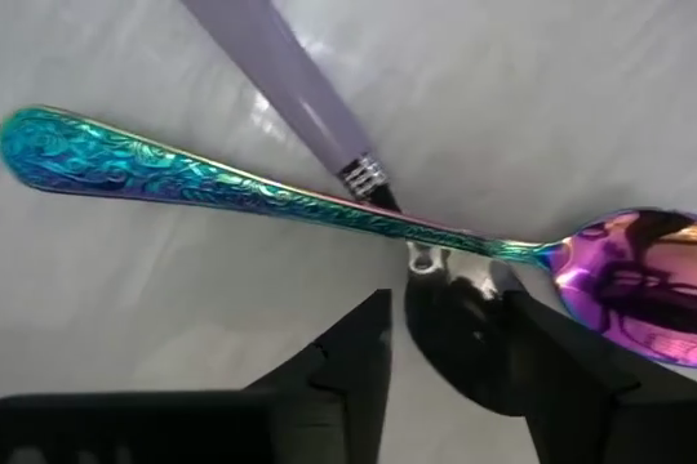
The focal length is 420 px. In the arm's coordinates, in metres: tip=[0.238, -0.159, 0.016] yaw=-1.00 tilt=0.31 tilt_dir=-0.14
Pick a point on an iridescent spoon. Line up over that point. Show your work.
Iridescent spoon: at (378, 221)
Spot straight below the gripper: (447, 308)
Gap right in the image ≈ -0.016 m
Gap up in the image ≈ 0.022 m
Image right, in the arm's axes = (cos(yaw), sin(yaw)) = (cos(-1.00), sin(-1.00)) = (0.540, -0.841)
Image up, in the arm's axes = (-sin(yaw), cos(yaw)) = (0.841, 0.540)
Move = gap right · image right + gap up · image up = -0.016 · (0.540, -0.841) + 0.022 · (0.841, 0.540) = (0.010, 0.025) m
New position = tip + move = (0.238, -0.159) + (0.010, 0.025) = (0.248, -0.134) m
Distance to move = √(0.010² + 0.025²) = 0.027 m
Lined up before the move (within 0.02 m)? 0.027 ≥ 0.02, so no
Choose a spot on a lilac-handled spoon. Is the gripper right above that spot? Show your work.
Lilac-handled spoon: at (283, 84)
Spot straight below the gripper: (447, 308)
Gap right in the image ≈ -0.040 m
Gap up in the image ≈ 0.056 m
Image right, in the arm's axes = (cos(yaw), sin(yaw)) = (cos(-1.00), sin(-1.00)) = (0.540, -0.841)
Image up, in the arm's axes = (-sin(yaw), cos(yaw)) = (0.841, 0.540)
Move = gap right · image right + gap up · image up = -0.040 · (0.540, -0.841) + 0.056 · (0.841, 0.540) = (0.025, 0.064) m
New position = tip + move = (0.238, -0.159) + (0.025, 0.064) = (0.263, -0.095) m
Distance to move = √(0.025² + 0.064²) = 0.069 m
Lined up (within 0.02 m)? 0.069 ≥ 0.02, so no
